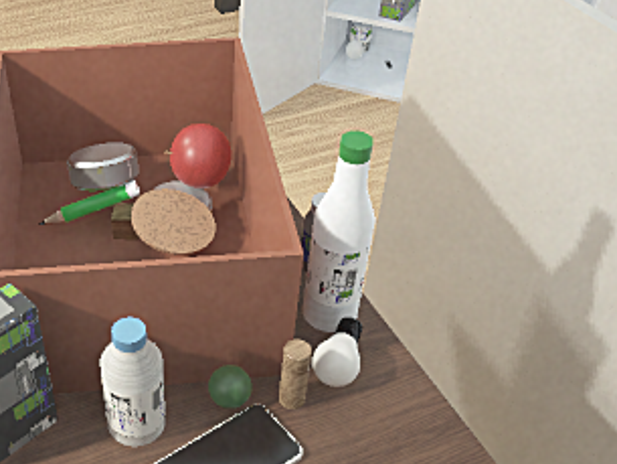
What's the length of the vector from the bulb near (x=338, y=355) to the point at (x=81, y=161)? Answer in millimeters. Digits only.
383
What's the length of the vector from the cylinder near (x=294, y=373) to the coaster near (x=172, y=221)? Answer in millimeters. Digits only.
260
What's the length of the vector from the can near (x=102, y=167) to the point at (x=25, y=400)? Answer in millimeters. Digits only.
317
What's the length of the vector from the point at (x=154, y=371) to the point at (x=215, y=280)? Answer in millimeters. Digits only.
98
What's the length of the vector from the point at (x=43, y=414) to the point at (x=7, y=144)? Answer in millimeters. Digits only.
355
